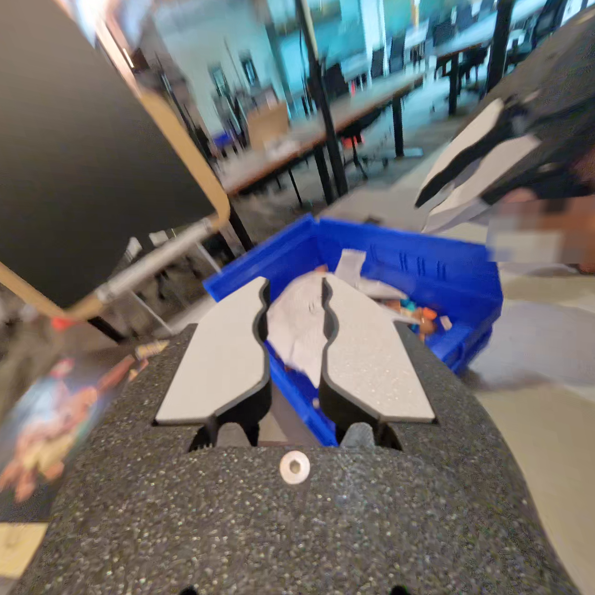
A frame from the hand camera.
I want to know how far the colourful printed box near (48, 425) is from the camera.
Options: 34 centimeters | 72 centimeters | 155 centimeters | 16 centimeters
Answer:
34 centimeters
The pale desk near (531, 451) is how far from the camera?
Options: 11 centimeters | 23 centimeters | 48 centimeters
Answer:
23 centimeters
Please tell me the depth of the blue bin near (428, 261) as seen from the camera.
Options: 27 centimeters | 106 centimeters | 54 centimeters
Answer:
27 centimeters
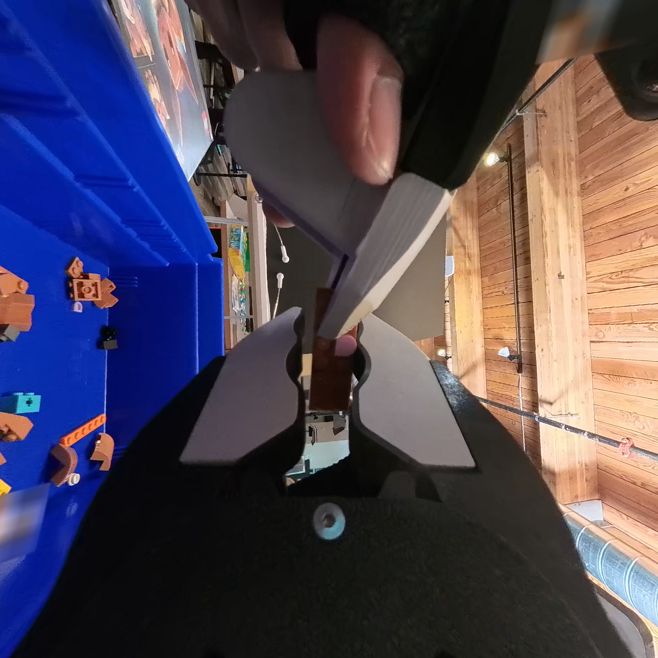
I want to know how far the blue bin near (149, 320) is from the camera.
Options: 76 centimeters | 54 centimeters | 38 centimeters | 26 centimeters
Answer:
26 centimeters
The spot at (509, 126) is how far from the camera?
Options: 143 centimeters | 294 centimeters
Answer:
294 centimeters
Please tell me the depth of the spot at (550, 381) as seen from the camera.
Options: 354 centimeters | 221 centimeters
Answer:
221 centimeters
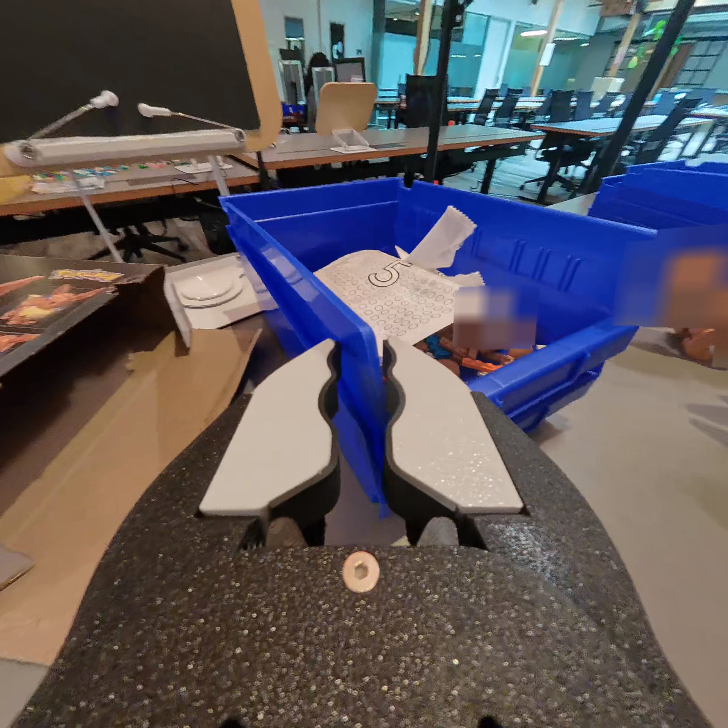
I want to know how far the blue bin near (551, 268) is from the camera.
Options: 5 centimeters | 11 centimeters | 24 centimeters
Answer:
24 centimeters
The paper bag near (397, 299) is how far from the camera?
Options: 23 centimeters | 14 centimeters
Answer:
23 centimeters
Please tell me the depth of the box near (59, 291) as seen from the camera.
Options: 52 centimeters | 12 centimeters | 25 centimeters
Answer:
25 centimeters
